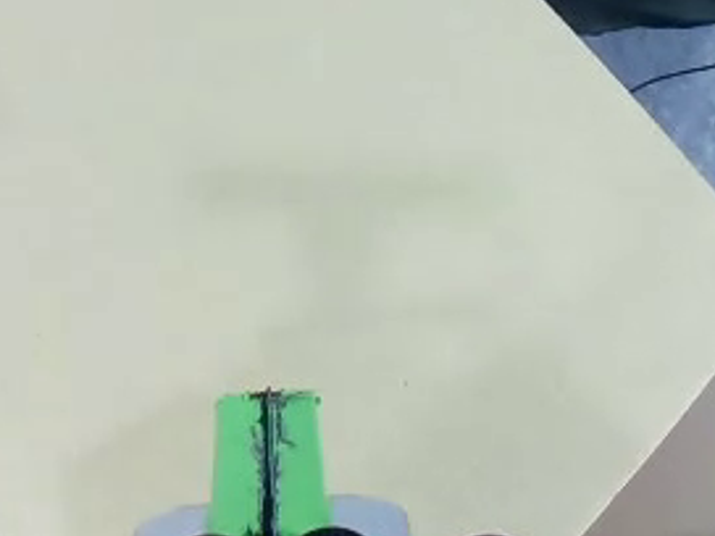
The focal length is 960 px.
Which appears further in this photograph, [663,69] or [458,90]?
[663,69]

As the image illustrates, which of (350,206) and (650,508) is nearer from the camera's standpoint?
(350,206)

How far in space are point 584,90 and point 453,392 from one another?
6.8 centimetres

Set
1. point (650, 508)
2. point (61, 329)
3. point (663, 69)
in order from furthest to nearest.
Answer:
point (663, 69) → point (650, 508) → point (61, 329)

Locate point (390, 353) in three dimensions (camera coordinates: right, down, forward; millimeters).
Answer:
(6, 16, 181)

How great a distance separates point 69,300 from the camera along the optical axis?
17.2cm

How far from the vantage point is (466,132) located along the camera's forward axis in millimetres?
187

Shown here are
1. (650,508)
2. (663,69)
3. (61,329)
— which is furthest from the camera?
(663,69)

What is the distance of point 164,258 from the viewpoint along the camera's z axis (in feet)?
0.572

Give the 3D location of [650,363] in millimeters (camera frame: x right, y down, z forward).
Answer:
(62, 21, 198)

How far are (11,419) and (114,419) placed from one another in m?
0.020

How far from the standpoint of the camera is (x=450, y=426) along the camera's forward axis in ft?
0.602

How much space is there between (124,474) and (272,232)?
5.3 centimetres

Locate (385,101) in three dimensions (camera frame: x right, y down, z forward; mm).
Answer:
(6, -32, 181)

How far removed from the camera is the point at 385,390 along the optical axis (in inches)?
7.12

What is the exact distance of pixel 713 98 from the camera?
127.3 cm

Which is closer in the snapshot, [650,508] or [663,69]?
[650,508]

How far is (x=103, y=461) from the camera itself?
173mm

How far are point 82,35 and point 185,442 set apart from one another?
0.079 m

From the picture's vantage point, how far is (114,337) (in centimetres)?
17.3

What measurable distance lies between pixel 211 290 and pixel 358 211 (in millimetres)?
31

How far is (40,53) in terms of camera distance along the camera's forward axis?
169 millimetres

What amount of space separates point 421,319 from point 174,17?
0.074 metres
